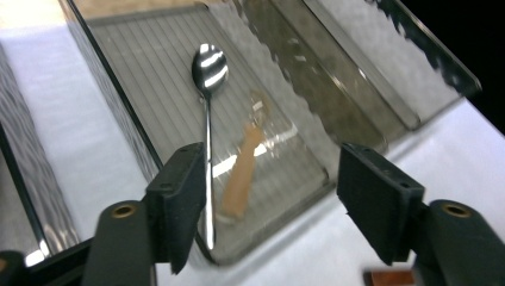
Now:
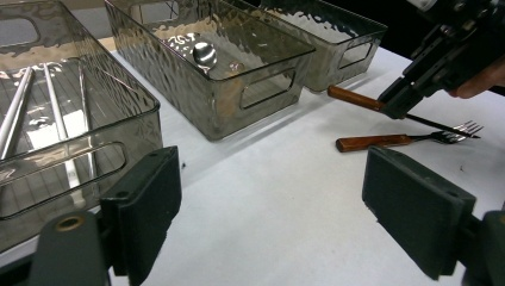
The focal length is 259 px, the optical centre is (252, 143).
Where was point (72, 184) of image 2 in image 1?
out of view
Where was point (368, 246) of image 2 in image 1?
out of view
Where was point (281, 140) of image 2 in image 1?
[296, 264]
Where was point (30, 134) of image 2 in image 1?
out of view
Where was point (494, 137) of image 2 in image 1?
out of view
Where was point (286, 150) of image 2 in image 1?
out of view
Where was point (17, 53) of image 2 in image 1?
out of view
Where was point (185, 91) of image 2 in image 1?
hidden
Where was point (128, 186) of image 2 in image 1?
on the gripper
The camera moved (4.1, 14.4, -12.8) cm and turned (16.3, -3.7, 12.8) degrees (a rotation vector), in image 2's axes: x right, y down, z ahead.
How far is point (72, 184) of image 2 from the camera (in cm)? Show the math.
Match in image 1: out of view, so can't triangulate
Depth ≈ 21.2 cm
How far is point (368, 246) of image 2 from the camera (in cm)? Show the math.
Match in image 1: out of view, so can't triangulate
Depth ≈ 21.6 cm
